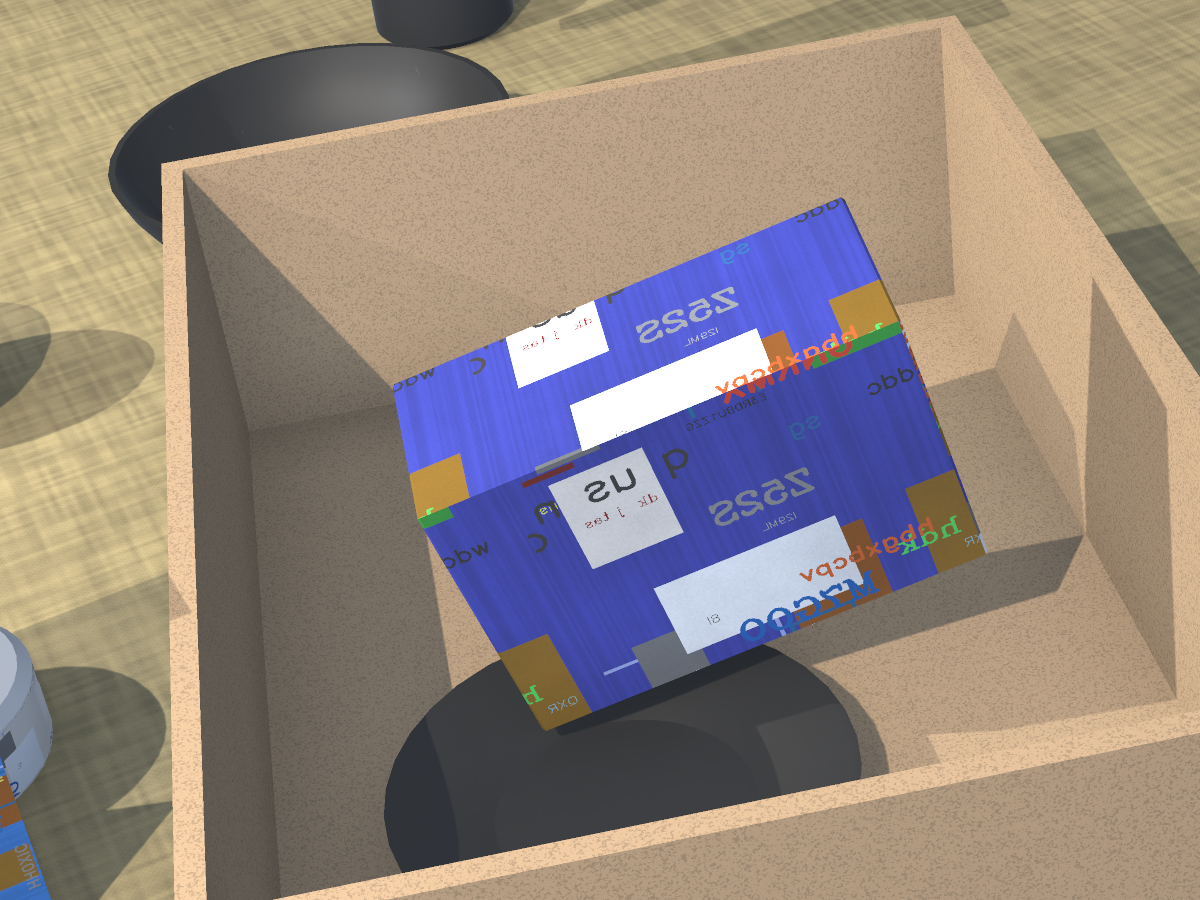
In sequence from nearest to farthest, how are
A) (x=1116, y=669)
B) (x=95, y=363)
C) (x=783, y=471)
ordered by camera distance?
(x=783, y=471), (x=1116, y=669), (x=95, y=363)

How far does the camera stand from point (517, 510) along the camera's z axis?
715 mm

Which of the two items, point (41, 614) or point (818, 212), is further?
point (41, 614)

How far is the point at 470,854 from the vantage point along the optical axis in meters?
0.738

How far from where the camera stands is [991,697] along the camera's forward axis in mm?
780

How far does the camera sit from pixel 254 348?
0.941m

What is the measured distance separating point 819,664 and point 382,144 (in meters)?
0.257

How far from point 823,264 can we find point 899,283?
251mm

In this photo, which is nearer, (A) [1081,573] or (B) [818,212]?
(B) [818,212]

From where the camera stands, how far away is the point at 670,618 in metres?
0.753

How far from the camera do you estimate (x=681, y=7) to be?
1.234 metres

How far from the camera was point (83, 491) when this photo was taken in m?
0.947

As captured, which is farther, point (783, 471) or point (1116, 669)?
point (1116, 669)

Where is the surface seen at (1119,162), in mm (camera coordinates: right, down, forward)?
(223, -123, 1052)

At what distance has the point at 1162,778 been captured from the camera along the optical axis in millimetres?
593

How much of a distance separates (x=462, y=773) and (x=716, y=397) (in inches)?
6.05

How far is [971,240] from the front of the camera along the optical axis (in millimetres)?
929

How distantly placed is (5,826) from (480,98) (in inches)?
18.62

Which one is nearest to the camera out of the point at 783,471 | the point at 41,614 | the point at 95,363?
the point at 783,471

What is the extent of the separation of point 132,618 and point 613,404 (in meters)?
0.247

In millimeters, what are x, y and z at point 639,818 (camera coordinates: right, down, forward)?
(12, 113, 750)

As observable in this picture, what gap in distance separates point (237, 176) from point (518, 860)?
1.287 feet

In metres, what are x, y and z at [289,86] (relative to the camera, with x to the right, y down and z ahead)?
(-0.143, -0.167, 1.130)
